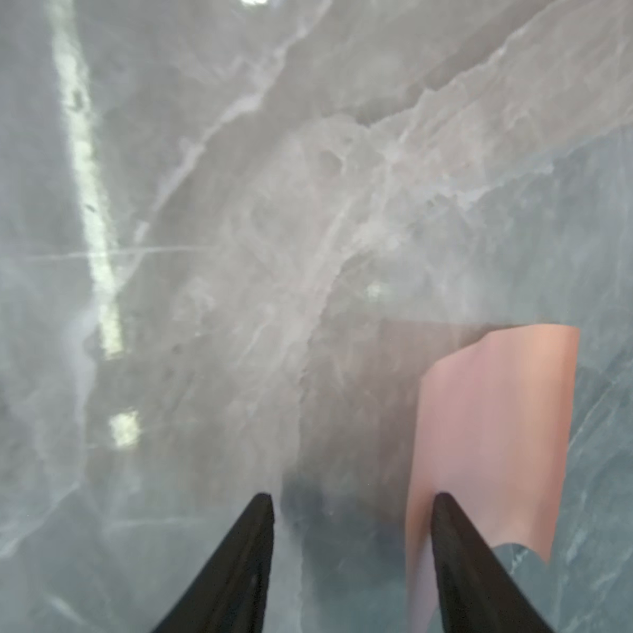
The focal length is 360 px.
Lining up the fingers on the curled pink sheet at column 499, row 390 means moving them 4.6 cm to the right and 1.5 cm up.
The fingertips would draw even with the curled pink sheet at column 499, row 390 after a forward move of 3.0 cm.
